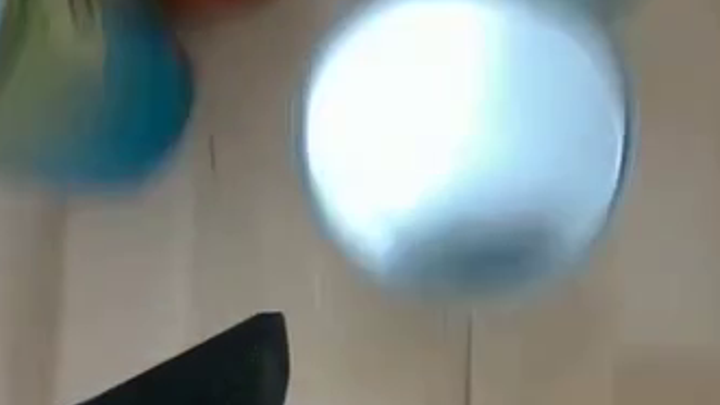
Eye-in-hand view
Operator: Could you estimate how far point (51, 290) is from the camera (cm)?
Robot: About 24.7 cm from the camera.
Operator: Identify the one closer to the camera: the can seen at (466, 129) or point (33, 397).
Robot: the can seen at (466, 129)
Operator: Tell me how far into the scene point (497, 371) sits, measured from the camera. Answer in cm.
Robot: Approximately 22.4 cm.
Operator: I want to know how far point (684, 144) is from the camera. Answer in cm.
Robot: It's roughly 22.1 cm from the lens.
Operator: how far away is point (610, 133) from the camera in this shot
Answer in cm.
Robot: It's about 13.9 cm away.
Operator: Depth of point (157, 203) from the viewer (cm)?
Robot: Somewhere near 24.5 cm.
